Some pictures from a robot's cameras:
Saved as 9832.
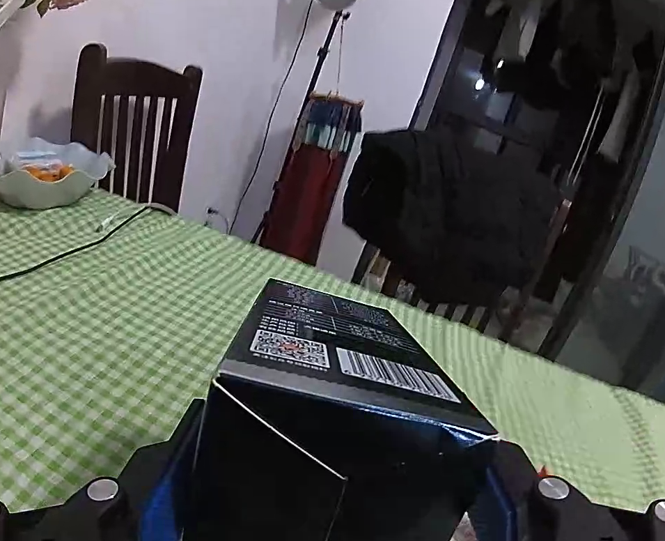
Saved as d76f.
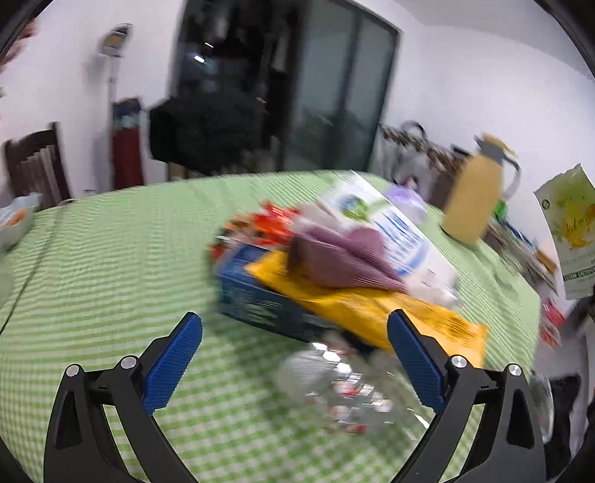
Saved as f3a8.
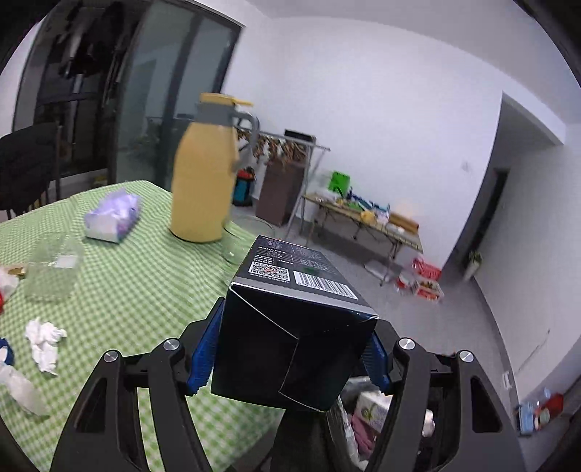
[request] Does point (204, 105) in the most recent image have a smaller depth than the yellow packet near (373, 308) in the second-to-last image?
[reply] No.
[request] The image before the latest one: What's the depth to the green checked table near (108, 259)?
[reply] 0.27 metres.
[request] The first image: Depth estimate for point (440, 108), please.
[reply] 3.25 metres.
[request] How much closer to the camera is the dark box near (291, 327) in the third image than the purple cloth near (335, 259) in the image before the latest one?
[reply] 0.10 metres.
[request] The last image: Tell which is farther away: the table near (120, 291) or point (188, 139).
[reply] Point (188, 139).
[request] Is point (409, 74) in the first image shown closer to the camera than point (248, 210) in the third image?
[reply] Yes.
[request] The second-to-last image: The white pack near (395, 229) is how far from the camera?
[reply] 0.26 metres.
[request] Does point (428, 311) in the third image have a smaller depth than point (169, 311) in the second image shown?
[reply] No.
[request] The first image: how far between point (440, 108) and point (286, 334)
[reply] 3.52 metres.
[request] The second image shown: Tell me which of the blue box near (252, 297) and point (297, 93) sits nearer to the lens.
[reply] The blue box near (252, 297).
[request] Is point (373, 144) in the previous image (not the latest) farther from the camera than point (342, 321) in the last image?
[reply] Yes.
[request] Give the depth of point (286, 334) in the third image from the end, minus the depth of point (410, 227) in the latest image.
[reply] -1.83 metres.
